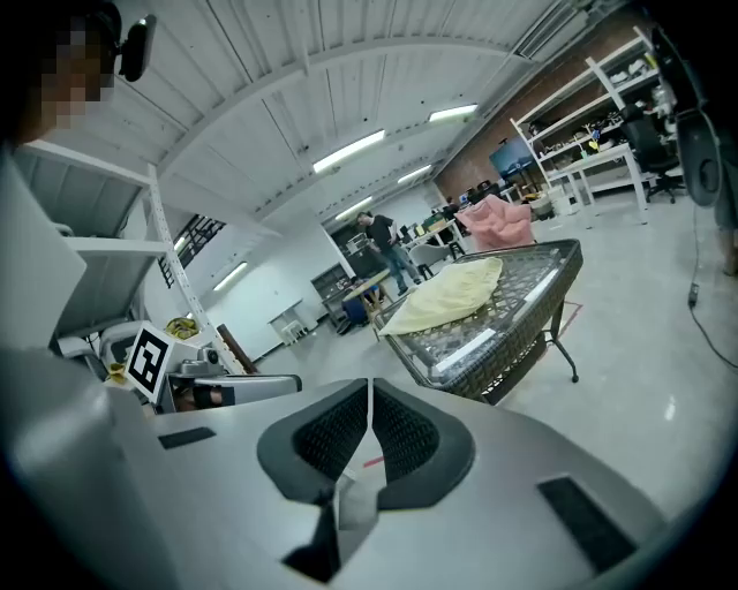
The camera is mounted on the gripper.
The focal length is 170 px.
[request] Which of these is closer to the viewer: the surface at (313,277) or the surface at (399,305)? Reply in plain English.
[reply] the surface at (399,305)
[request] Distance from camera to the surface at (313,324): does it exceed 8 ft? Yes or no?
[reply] yes
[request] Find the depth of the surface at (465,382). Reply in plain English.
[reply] 0.8 ft.
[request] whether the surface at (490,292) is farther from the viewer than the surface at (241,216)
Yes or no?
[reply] no
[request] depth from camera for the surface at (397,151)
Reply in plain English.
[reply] 11.3 ft from the camera.
